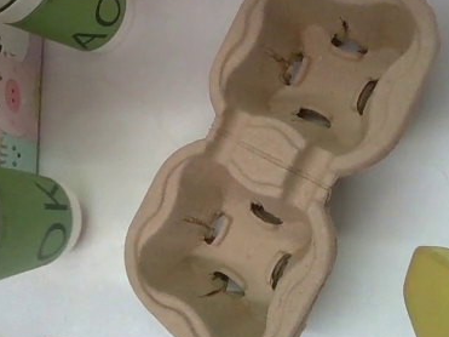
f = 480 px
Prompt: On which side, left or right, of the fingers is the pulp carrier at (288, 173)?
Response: right

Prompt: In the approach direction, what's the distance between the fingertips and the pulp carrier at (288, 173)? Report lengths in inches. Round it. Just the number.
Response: 5

